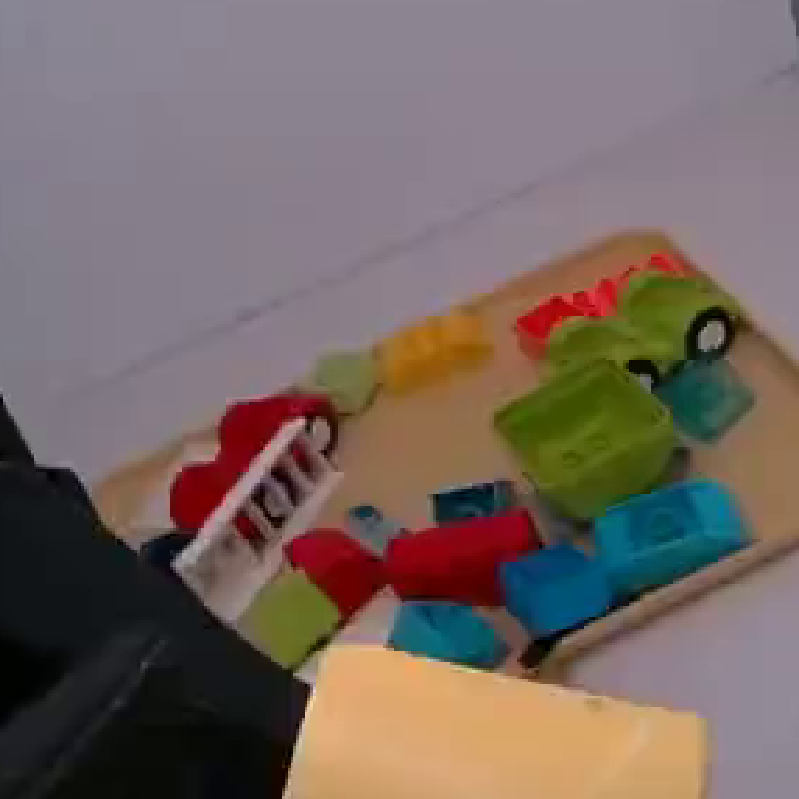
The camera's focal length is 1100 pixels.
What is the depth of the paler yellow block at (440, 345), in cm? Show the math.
Actual span ≈ 6.1 cm
Opposite edges: (381, 370), (482, 329)
Span in the image = sqrt((482 - 381)^2 + (370 - 329)^2) = 109 px
Depth = focal length * actual span / span in the image = 1100 * 6.1 / 109 = 61.6 cm
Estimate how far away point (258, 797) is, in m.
0.10
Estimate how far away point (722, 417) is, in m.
0.51
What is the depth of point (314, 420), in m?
0.59
